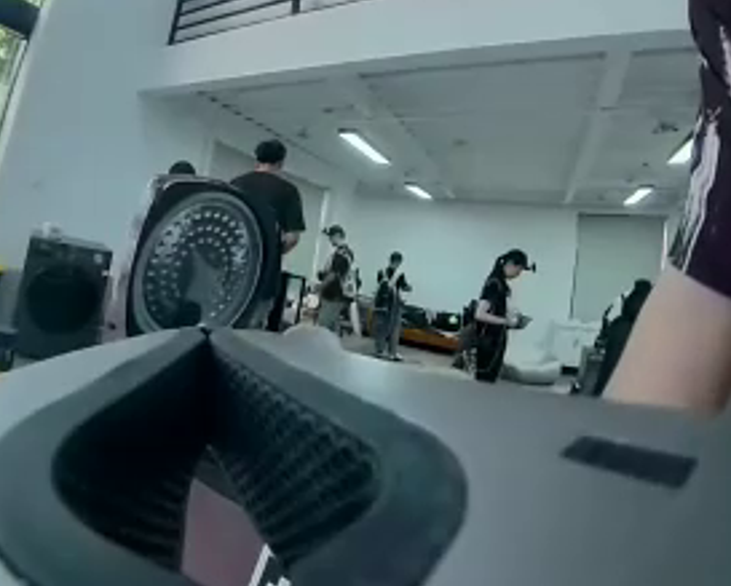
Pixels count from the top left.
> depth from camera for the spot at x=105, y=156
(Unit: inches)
about 117.8 inches
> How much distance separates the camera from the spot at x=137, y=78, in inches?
about 119.6 inches
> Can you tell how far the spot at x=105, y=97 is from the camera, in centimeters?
about 280.1 centimeters
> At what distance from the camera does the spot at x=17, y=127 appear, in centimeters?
about 218.4 centimeters
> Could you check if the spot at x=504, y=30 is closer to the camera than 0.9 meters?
no
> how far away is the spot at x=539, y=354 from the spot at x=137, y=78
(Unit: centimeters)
about 663.1 centimeters
